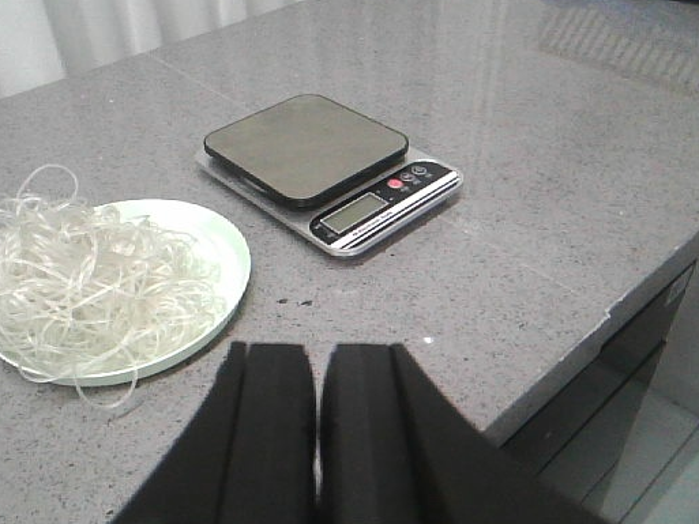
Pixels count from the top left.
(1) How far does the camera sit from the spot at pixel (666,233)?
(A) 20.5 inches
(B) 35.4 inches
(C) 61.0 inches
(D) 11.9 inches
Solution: A
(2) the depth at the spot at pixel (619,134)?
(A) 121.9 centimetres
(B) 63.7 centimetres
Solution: B
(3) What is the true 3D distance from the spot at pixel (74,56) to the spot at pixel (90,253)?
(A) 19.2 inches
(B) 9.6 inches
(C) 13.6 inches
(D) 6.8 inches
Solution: A
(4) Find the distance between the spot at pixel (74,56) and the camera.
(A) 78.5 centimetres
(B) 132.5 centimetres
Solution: A
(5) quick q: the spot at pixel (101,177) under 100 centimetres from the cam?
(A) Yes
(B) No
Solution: A
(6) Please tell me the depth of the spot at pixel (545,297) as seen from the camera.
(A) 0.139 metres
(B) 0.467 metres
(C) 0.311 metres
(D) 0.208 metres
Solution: B
